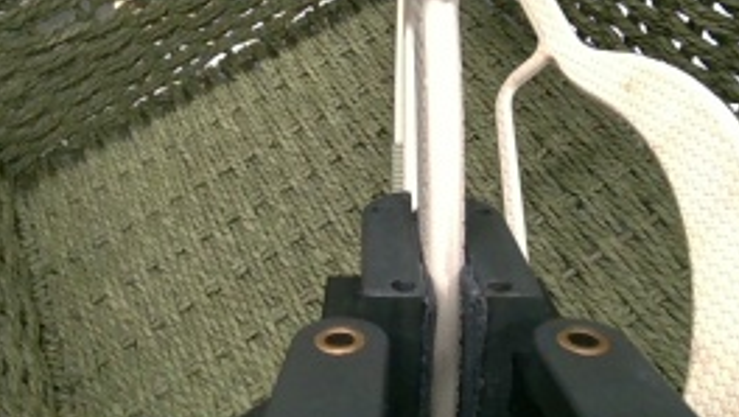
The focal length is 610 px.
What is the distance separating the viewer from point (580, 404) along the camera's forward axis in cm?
6.2

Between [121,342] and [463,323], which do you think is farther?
[121,342]

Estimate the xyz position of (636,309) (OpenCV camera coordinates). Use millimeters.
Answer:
(94, 35, 213)

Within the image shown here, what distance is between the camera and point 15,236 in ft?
0.888

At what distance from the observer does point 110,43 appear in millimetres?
269

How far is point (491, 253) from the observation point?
3.53 inches

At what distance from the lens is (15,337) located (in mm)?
226

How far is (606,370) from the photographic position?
0.221 feet

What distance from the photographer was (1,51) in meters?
0.249

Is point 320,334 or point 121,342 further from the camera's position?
point 121,342

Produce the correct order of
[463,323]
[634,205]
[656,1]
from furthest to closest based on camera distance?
1. [634,205]
2. [656,1]
3. [463,323]

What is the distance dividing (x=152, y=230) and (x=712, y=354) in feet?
0.757

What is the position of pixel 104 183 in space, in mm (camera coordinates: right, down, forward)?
(-126, -12, 287)

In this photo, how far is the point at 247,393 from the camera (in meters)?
0.224

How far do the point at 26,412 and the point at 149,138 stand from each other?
137mm

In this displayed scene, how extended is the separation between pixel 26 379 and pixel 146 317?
0.157ft

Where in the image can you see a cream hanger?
[438, 127]
